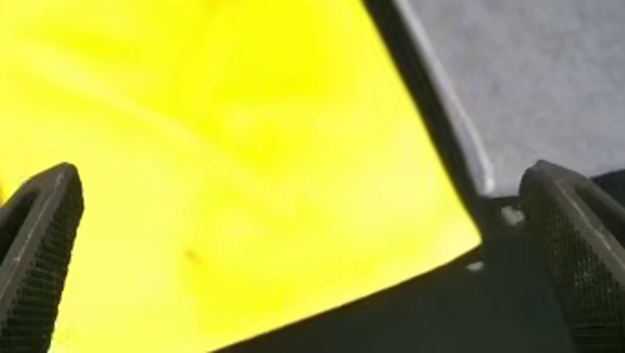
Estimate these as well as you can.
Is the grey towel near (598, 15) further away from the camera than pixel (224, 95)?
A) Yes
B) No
A) Yes
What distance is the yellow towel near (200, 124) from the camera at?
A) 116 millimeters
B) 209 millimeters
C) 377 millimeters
C) 377 millimeters
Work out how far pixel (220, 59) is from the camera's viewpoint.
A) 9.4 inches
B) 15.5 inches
B) 15.5 inches
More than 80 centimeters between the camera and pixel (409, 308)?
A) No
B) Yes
A) No
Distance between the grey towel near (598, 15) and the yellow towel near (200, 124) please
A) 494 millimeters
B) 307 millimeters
B) 307 millimeters
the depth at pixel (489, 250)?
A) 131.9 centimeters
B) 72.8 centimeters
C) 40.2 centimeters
C) 40.2 centimeters
